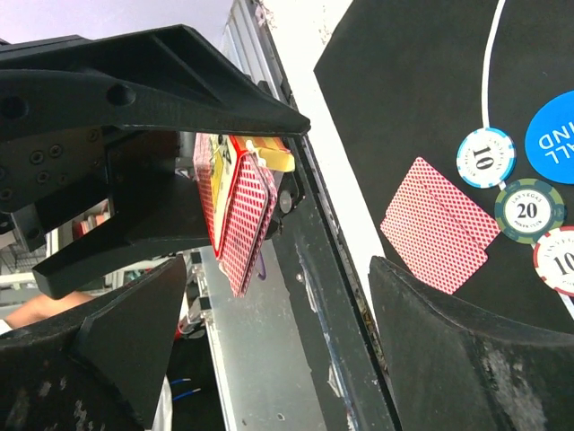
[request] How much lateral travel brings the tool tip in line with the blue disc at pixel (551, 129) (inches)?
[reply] 6.1 inches right
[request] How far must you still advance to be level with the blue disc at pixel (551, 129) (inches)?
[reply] approx. 3.3 inches
